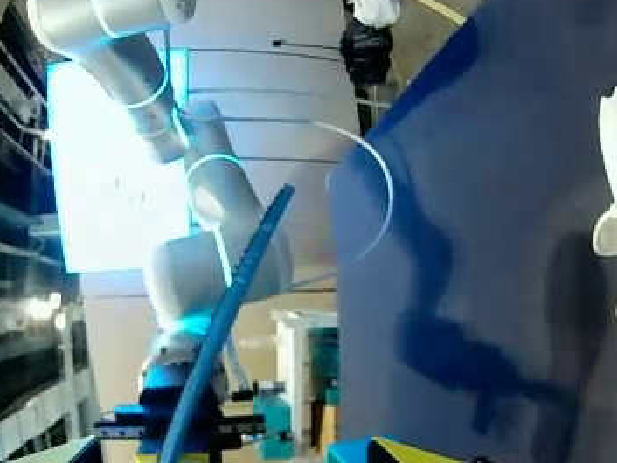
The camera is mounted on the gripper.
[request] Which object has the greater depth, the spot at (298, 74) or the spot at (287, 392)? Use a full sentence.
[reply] Between the spot at (298, 74) and the spot at (287, 392), the object deeper in the scene is the spot at (298, 74).
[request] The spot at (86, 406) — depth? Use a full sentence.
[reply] From the lens, the spot at (86, 406) is about 17.7 ft away.
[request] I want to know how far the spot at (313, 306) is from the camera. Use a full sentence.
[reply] From the viewpoint of this photo, the spot at (313, 306) is 7.5 ft away.
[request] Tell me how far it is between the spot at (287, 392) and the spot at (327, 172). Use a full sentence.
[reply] The spot at (287, 392) and the spot at (327, 172) sit about 4.4 ft from each other.
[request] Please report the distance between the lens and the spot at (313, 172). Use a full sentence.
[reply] In this image, the depth of the spot at (313, 172) is roughly 7.6 ft.
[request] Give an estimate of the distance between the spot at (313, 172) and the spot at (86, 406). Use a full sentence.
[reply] The estimated distance from the spot at (86, 406) to the spot at (313, 172) is 20.5 ft.
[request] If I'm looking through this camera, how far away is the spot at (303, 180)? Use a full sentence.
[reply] The spot at (303, 180) lies at roughly 7.5 ft from the camera.
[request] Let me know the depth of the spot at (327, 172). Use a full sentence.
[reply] The spot at (327, 172) is at a depth of 7.6 ft.
